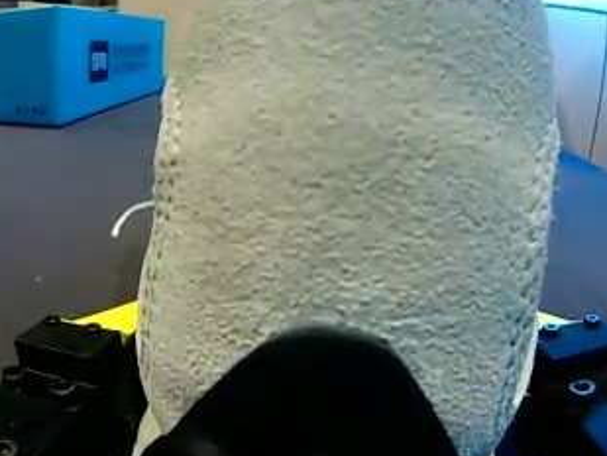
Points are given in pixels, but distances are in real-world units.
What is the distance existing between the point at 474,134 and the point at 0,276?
0.198m

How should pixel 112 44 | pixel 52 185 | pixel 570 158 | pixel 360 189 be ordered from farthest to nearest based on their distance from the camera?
pixel 112 44, pixel 570 158, pixel 52 185, pixel 360 189

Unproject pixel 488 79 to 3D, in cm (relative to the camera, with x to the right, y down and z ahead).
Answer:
(2.5, -1.9, 4.9)

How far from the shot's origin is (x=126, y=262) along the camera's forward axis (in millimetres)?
189

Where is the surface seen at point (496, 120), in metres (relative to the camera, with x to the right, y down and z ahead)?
(0.026, -0.014, 0.051)

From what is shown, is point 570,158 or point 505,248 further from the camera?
point 570,158

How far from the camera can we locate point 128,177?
29.3 centimetres

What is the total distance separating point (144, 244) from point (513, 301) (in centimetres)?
19.1

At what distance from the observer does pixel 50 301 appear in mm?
150

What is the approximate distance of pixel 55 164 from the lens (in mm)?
307

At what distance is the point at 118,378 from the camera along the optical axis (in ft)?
0.242

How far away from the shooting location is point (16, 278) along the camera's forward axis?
15.8 cm

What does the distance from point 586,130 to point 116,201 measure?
2.542 meters

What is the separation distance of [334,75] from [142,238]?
0.616 ft

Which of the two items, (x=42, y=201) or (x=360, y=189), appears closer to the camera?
(x=360, y=189)

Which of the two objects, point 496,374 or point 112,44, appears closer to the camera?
point 496,374

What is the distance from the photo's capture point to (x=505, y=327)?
5.5 cm

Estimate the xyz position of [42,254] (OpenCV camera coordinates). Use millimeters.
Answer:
(-131, 20, 180)

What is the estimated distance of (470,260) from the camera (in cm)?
5.2

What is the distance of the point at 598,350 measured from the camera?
65 mm

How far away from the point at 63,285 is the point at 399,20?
0.567 ft

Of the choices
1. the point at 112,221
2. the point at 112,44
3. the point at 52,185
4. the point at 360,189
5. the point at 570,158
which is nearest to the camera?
the point at 360,189

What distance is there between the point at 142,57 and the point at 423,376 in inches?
27.63
